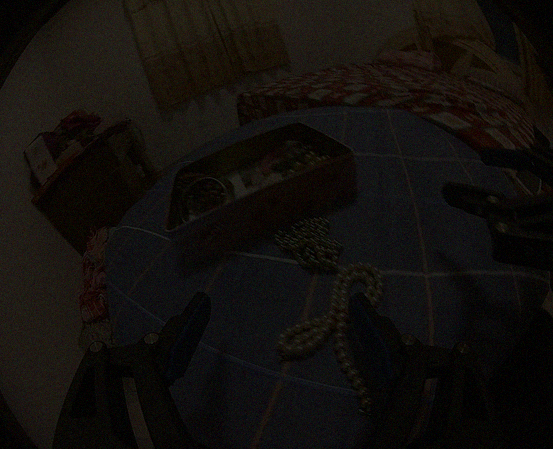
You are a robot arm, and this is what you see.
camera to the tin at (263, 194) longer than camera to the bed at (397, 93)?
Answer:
No.
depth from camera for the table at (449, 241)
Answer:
14.1cm.
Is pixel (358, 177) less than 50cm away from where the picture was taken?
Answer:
Yes.
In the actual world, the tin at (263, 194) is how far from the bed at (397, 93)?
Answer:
57.9cm.
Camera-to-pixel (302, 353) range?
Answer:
11.7cm.
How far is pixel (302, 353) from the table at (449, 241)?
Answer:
15.2cm.
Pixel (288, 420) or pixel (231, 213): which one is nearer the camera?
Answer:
Pixel (288, 420).
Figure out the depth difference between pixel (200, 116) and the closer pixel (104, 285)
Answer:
109.8cm.
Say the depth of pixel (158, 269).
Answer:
20.6cm.
